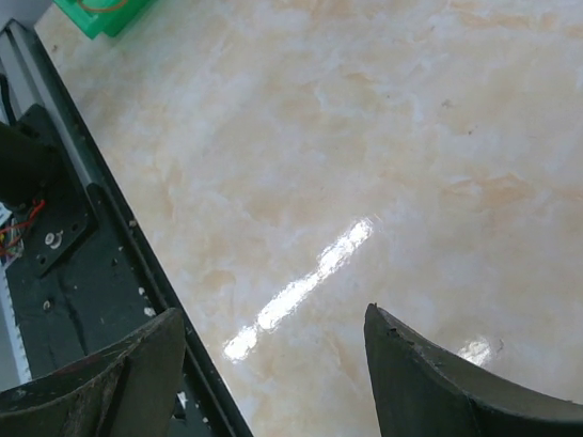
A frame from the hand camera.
Q1. Distance between end-effector fingertips and the green tray @ 92,24?
A. 0.166 m B. 0.783 m C. 0.361 m
A1. C

